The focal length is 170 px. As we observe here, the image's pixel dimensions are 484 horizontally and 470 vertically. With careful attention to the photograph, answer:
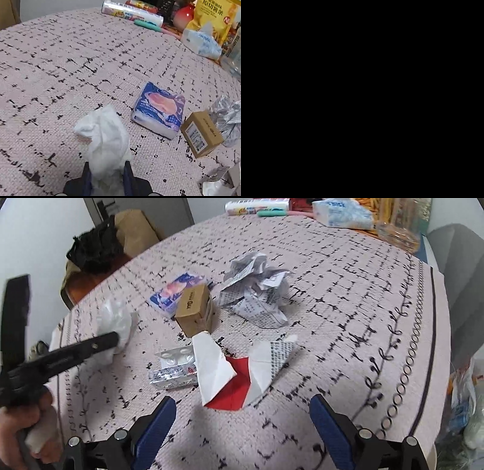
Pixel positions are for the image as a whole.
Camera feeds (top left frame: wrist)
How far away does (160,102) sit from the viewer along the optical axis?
0.189m

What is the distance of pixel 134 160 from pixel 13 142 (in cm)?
11.5

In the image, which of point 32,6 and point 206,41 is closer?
point 206,41

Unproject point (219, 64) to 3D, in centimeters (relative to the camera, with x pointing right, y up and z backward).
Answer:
(34.6, 13.1, -50.6)

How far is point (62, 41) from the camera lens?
284 millimetres

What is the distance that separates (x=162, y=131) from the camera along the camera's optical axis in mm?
172

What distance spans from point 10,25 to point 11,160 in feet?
1.692

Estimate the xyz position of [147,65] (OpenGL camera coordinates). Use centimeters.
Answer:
(4.8, 6.0, -29.6)

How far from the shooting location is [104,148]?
0.118 metres

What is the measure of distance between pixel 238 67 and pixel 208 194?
1.615 ft

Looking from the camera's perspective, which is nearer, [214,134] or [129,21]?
[214,134]

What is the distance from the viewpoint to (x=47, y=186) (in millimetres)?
107

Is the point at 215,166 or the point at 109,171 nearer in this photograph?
the point at 109,171

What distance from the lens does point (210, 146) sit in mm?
155

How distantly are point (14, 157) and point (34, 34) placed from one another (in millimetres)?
263

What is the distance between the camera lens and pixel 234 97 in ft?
1.158

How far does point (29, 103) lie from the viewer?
0.161 meters

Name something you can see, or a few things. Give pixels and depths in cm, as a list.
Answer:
- pink patterned tablecloth (11,92): 16.5 cm
- crumpled white tissue (105,137): 12.2 cm
